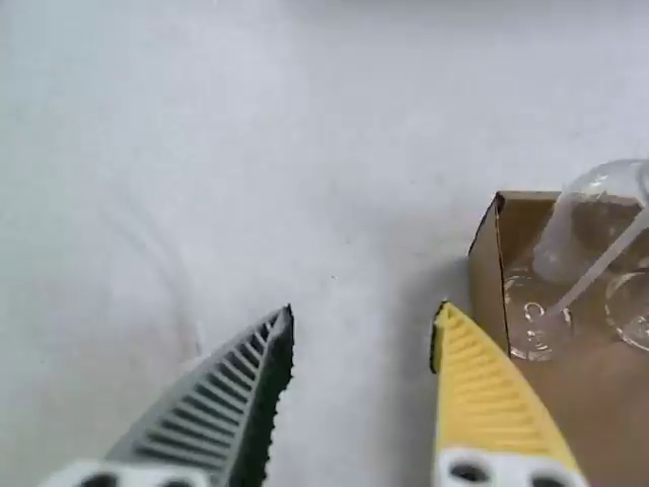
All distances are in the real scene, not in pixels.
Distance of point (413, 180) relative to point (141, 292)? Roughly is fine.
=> Around 6 inches.
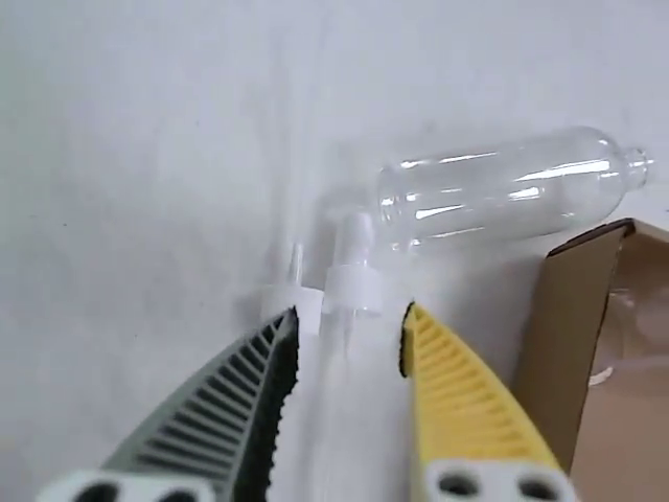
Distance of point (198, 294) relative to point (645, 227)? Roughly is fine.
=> Around 6 inches.
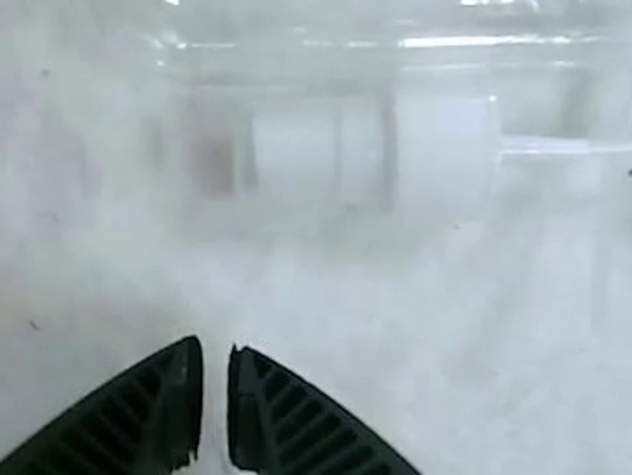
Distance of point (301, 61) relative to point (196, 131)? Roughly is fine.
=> Around 1 inch.
